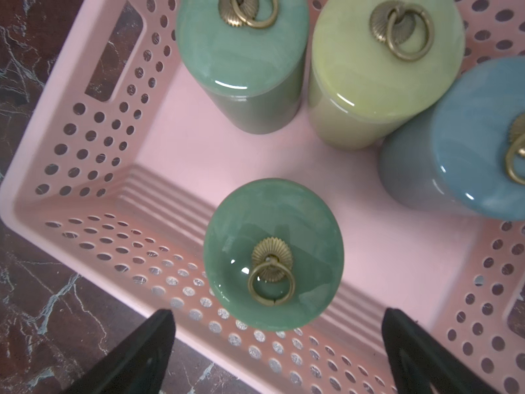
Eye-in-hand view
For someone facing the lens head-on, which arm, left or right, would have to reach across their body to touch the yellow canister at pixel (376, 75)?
Right
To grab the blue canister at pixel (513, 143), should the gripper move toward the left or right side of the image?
Right
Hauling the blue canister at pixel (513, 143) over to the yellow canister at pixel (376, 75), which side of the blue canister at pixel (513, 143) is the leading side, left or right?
Left
